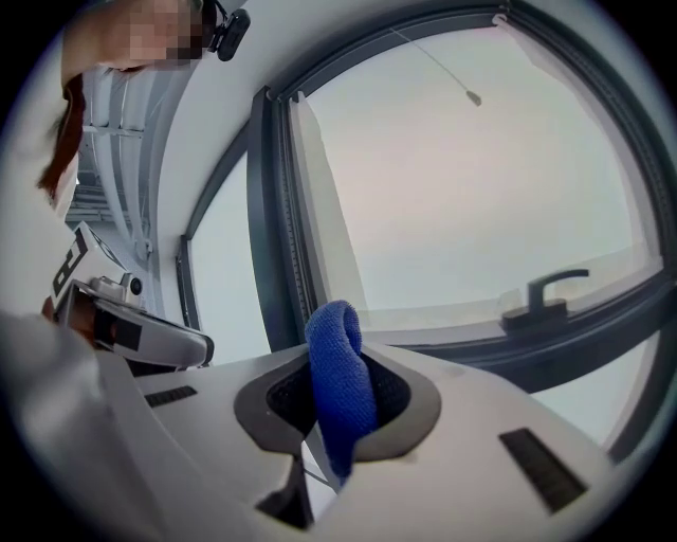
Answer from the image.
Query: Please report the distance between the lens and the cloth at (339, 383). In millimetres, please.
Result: 58 millimetres
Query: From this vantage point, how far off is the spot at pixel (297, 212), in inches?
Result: 13.5 inches
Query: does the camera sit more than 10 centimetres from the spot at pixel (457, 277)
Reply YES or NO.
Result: YES
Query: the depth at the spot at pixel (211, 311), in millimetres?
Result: 951 millimetres
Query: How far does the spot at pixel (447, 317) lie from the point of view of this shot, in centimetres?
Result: 24.1 centimetres
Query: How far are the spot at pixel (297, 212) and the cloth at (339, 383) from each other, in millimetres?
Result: 346 millimetres
